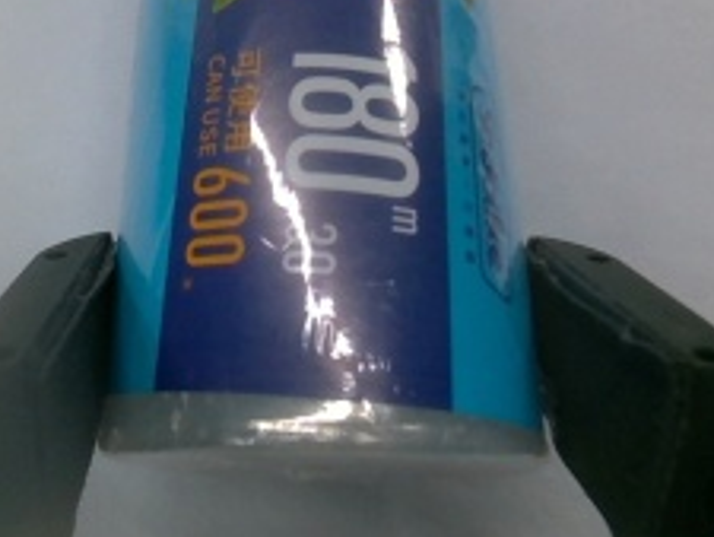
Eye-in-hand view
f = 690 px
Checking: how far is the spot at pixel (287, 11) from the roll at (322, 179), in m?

Estimated: 0.021 metres.

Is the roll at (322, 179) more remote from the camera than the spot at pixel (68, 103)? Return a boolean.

False

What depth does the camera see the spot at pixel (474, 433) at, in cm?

6.6 centimetres or so.

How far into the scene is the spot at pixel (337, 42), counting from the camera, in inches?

Maybe 2.8 inches.

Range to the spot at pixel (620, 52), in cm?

Close to 15.4 centimetres.

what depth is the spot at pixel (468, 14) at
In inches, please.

Approximately 3.3 inches.

